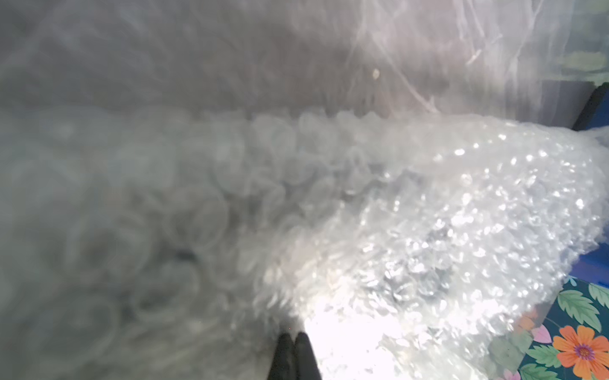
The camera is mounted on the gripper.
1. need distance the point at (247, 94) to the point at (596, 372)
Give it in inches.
33.7 inches
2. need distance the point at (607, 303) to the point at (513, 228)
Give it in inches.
28.3 inches
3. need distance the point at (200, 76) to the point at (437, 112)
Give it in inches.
3.6 inches
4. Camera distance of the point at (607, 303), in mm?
588 millimeters
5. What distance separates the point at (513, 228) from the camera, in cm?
13.5 centimeters
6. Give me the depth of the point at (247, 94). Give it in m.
0.068 meters
